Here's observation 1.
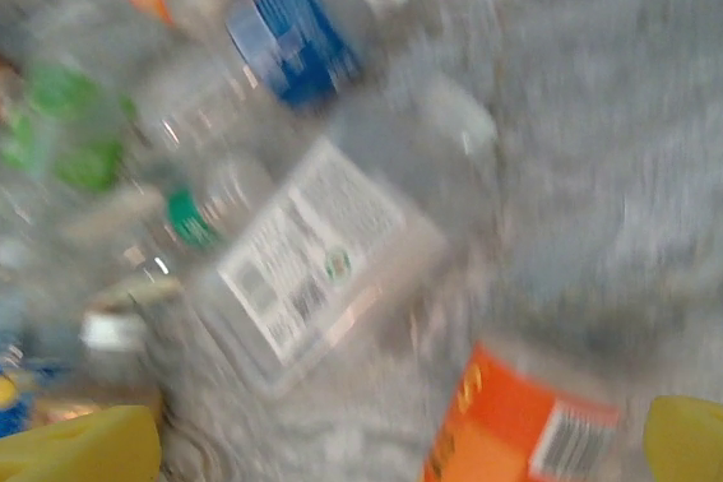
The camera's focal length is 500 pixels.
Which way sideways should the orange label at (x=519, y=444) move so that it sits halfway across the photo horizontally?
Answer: left
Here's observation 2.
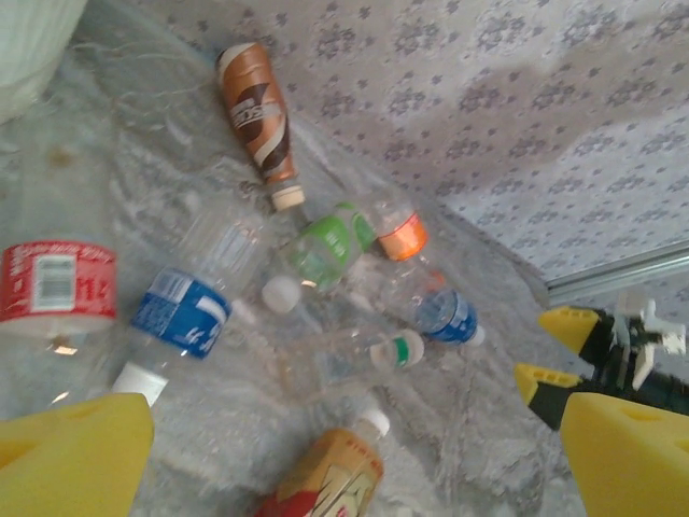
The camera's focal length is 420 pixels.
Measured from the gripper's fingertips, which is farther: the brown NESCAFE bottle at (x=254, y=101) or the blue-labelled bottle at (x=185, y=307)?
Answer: brown NESCAFE bottle
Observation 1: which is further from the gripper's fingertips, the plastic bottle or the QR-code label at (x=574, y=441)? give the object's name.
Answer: plastic bottle
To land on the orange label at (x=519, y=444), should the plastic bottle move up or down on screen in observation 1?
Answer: down
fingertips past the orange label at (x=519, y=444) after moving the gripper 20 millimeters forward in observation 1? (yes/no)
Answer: No
